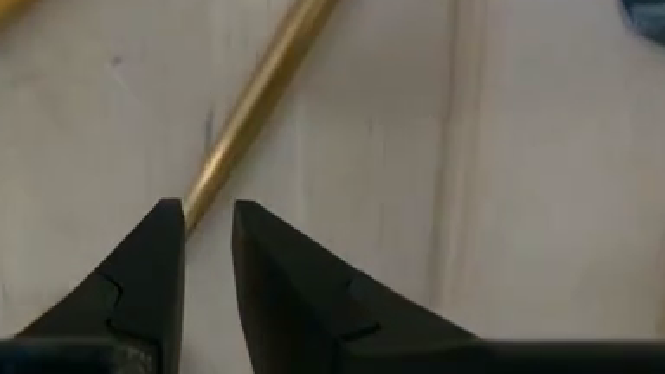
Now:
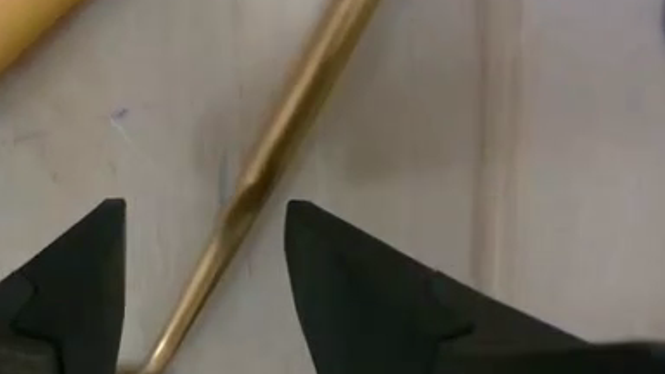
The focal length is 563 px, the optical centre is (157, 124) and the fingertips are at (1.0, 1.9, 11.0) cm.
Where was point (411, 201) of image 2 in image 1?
[383, 150]
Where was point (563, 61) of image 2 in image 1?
[527, 28]
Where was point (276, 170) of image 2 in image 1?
[257, 122]
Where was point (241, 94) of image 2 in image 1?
[230, 46]
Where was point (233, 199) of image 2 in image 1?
[219, 144]
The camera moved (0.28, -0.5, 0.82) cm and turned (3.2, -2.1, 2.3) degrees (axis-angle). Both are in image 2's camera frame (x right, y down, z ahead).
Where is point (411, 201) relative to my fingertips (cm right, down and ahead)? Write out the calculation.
Match in image 1: (383, 150)
Lens distortion: small
Corrected for the turn = (383, 150) rotated by (-3.2, 2.1, -2.3) degrees = (410, 173)
Parallax in y = 173 − 201 = -28 px
Pixels from centre = 173 − 124 = 49 px
Depth = (focal length × move down − pixels from centre × move ahead) / parallax = (563 × (-0.5) − 49 × 0.82) / (-28) = (-281.5 − 40.18) / (-28) = -321.68 / (-28) = 11.5 cm
Right of the camera = (x − centre x) × depth / focal length = (411 − 157) × 11.5 / 563 = 5.2 cm
Down from the camera = (y − centre y) × depth / focal length = (201 − 124) × 11.5 / 563 = 1.6 cm
Offset = (right, down, depth) − fingertips = (5.2, 1.6, 11.5) − (1.0, 1.9, 11.0) = (4.2, -0.3, 0.5) cm
Would closing now pinch that exact spot? maybe
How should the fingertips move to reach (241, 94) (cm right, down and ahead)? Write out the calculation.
Match in image 1: (230, 46)
Lens distortion: small
Corrected for the turn = (230, 46) rotated by (-3.2, 2.1, -2.3) degrees = (248, 74)
Parallax in y = 74 − 94 = -20 px
Pixels from centre = 74 − 124 = -50 px
Depth = (focal length × move down − pixels from centre × move ahead) / parallax = (563 × (-0.5) − (-50) × 0.82) / (-20) = (-281.5 − (-41)) / (-20) = -240.5 / (-20) = 12.0 cm
Right of the camera = (x − centre x) × depth / focal length = (241 − 157) × 12.0 / 563 = 1.8 cm
Down from the camera = (y − centre y) × depth / focal length = (94 − 124) × 12.0 / 563 = -0.6 cm
Offset = (right, down, depth) − fingertips = (1.8, -0.6, 12.0) − (1.0, 1.9, 11.0) = (0.8, -2.5, 1.0) cm
Would closing now pinch that exact spot? no
